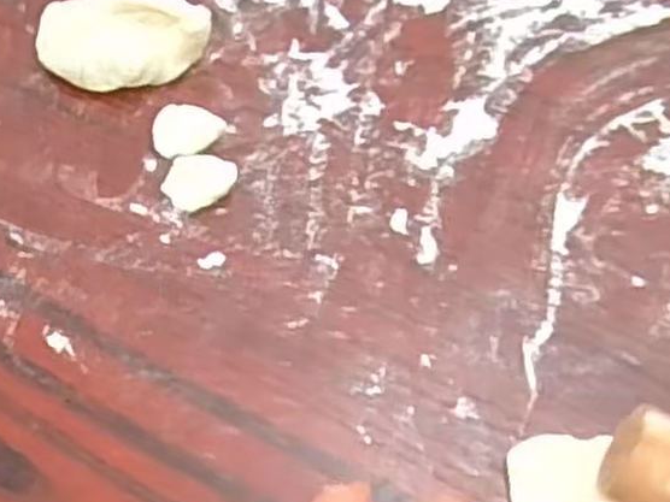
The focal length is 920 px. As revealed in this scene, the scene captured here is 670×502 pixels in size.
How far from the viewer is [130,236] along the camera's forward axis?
0.35m

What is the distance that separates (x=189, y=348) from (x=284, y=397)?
0.04m

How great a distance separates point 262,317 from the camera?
33.0cm

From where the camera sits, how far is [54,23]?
390 mm

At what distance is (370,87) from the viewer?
400 mm

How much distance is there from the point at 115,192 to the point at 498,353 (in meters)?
0.16

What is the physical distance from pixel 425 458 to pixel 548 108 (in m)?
0.17

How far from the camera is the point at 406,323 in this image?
33.2cm

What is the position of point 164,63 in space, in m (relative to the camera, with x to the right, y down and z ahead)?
(-0.072, -0.080, 0.387)

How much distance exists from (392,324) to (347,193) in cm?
6.2

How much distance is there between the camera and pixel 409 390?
316 mm

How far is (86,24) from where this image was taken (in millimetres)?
383

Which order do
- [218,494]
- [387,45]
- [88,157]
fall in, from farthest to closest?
[387,45] > [88,157] > [218,494]

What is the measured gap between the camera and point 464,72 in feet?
1.34

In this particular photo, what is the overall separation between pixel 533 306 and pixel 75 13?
223 mm

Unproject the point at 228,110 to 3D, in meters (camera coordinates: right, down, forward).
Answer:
(-0.045, -0.059, 0.387)

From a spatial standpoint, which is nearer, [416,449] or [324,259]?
[416,449]

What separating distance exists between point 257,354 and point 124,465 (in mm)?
60

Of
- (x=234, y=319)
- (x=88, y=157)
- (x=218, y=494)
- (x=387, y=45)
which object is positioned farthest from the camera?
(x=387, y=45)

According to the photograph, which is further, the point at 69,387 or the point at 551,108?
the point at 551,108

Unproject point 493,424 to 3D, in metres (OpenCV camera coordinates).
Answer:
(0.052, 0.057, 0.312)

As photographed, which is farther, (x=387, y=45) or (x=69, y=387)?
(x=387, y=45)

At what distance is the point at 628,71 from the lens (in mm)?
412
